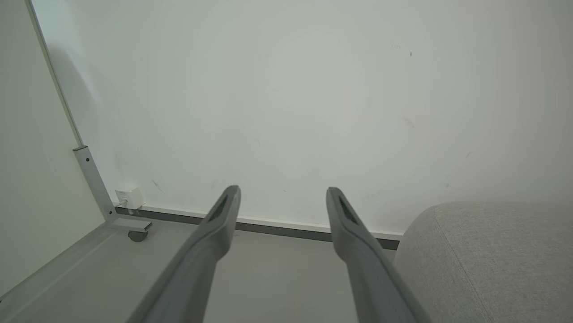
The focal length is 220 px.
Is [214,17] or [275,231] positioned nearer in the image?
[214,17]

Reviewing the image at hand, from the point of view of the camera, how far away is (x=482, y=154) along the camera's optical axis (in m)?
0.55

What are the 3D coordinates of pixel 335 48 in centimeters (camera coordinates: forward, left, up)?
(52.9, -12.0, 31.8)

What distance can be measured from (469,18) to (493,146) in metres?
0.30

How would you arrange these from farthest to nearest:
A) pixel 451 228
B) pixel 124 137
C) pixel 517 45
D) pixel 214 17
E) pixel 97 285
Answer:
pixel 124 137
pixel 97 285
pixel 214 17
pixel 517 45
pixel 451 228

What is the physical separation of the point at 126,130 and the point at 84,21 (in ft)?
1.15

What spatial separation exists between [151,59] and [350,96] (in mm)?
603

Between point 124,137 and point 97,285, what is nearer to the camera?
point 97,285

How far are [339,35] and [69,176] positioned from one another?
3.024 ft

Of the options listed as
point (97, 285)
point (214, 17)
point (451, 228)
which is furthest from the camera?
point (97, 285)

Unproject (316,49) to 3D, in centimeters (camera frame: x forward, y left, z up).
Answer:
(54.0, -7.7, 32.1)

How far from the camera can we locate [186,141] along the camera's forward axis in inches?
29.76

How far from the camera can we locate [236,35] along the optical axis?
0.57m

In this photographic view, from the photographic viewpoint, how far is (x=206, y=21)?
0.57 metres

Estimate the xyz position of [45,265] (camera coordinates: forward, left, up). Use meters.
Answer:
(0.635, 0.739, -0.265)

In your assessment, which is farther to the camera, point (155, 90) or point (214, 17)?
point (155, 90)

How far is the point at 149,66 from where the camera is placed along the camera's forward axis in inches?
26.26

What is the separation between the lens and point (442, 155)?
0.57m

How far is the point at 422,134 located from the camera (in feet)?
1.85

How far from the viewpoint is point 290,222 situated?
2.627 feet

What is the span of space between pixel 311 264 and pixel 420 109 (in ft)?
1.78

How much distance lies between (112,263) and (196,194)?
14.34 inches

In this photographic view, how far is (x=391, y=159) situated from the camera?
2.010 ft
